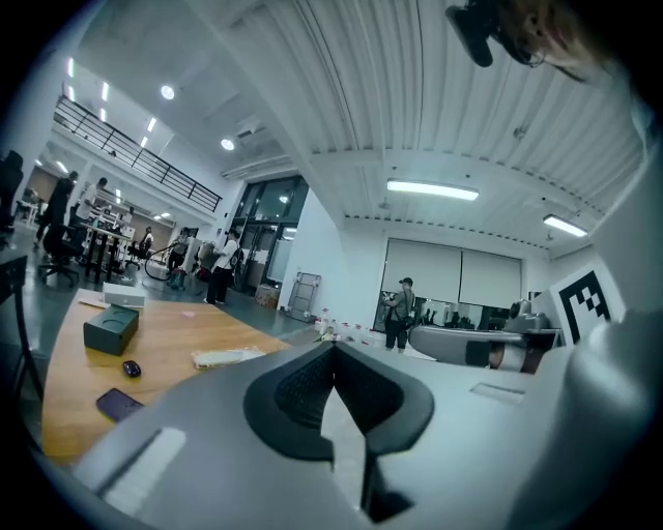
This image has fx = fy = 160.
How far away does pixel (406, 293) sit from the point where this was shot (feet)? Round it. 8
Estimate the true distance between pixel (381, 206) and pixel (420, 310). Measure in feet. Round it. 7
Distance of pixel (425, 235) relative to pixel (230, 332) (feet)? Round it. 12
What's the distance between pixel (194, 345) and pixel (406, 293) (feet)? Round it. 9
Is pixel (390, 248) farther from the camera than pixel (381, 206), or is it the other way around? pixel (390, 248)
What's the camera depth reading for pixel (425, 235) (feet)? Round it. 10
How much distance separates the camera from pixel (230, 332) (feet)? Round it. 2
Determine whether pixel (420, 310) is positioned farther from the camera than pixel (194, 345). Yes
